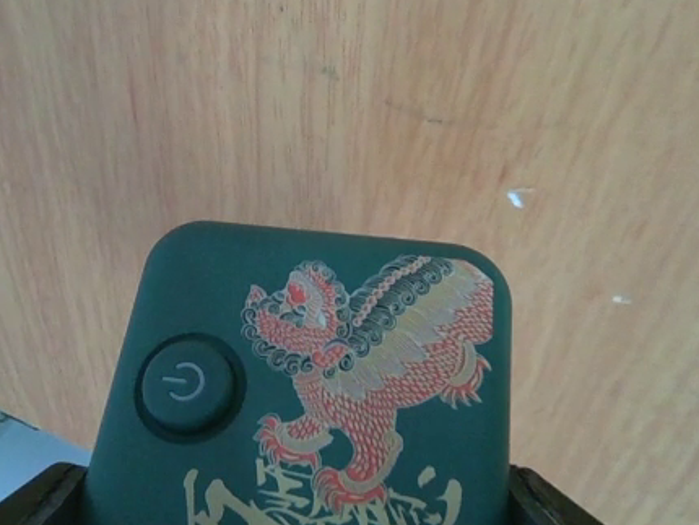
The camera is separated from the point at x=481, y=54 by 5.3 inches.
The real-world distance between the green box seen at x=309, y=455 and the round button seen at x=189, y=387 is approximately 0.7 inches.
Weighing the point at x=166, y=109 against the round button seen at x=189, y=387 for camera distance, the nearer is the round button seen at x=189, y=387.
